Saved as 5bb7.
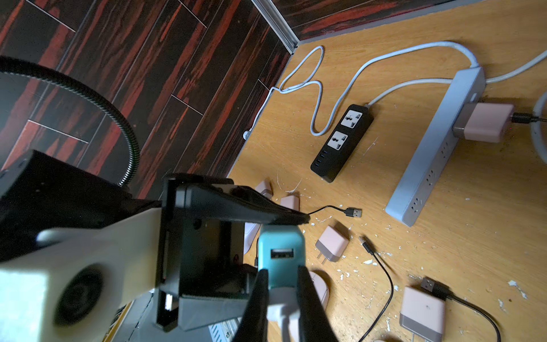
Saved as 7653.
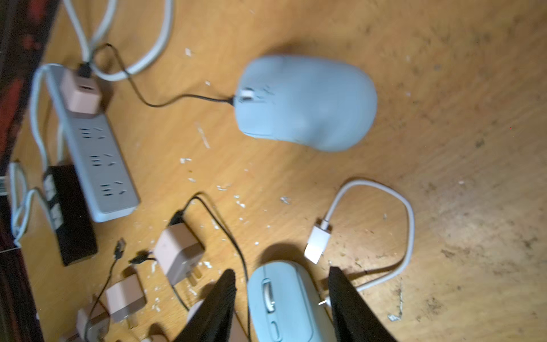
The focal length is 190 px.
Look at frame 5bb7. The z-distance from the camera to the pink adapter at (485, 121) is 9 inches.
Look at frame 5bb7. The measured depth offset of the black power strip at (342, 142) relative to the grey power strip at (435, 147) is 5 inches.
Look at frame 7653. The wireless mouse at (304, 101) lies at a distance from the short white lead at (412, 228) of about 4 inches.
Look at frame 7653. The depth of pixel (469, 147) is 4 inches.
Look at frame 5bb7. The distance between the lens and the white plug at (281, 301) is 3 inches.
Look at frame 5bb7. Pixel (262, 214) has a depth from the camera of 5 inches.
